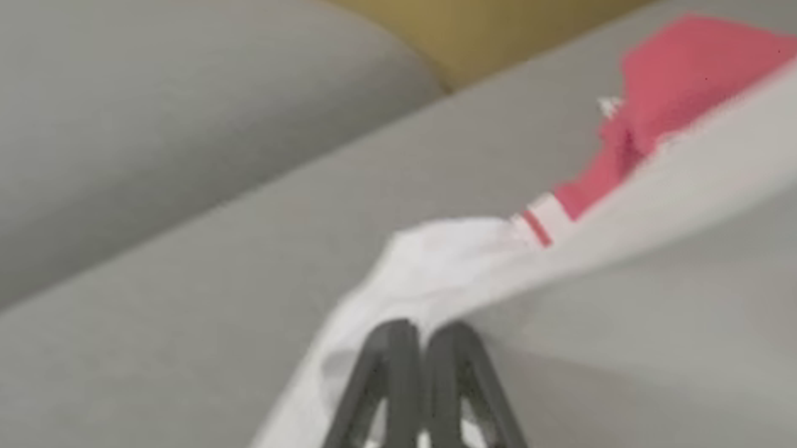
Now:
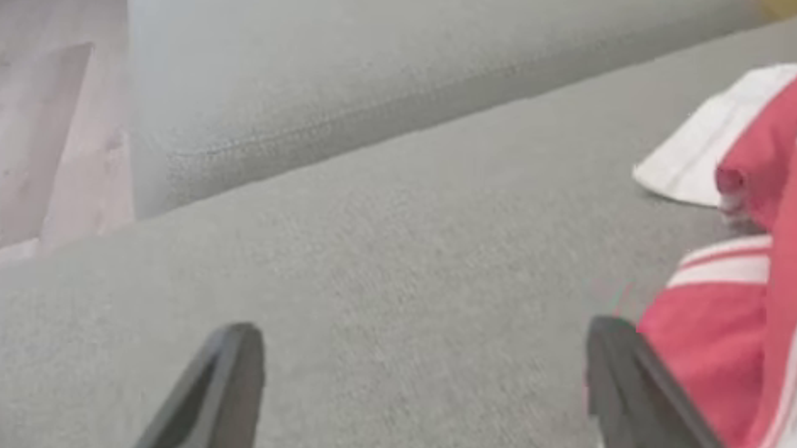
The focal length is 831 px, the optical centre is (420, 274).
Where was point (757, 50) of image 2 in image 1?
[409, 175]
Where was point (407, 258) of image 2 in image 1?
out of view
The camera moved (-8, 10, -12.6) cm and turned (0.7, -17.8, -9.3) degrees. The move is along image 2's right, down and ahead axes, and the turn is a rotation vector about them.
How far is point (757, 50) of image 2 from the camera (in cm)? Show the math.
Same point in image 1: (409, 175)
Lens distortion: small
Corrected for the turn = (409, 175) rotated by (-0.7, 17.8, 9.3) degrees = (690, 202)
Shift in y = 202 - 50 = 152 px
Pixels from centre = 202 - 274 = -72 px
Depth = (focal length * move down - pixels from centre * move ahead) / shift = (831 * 10 - (-72) * (-12.6)) / 152 = (8310 - 907.2) / 152 = 7402.8 / 152 = 48.7 cm
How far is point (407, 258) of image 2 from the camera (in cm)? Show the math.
Same point in image 1: out of view, so can't triangulate
Depth by eye: about 34.6 cm
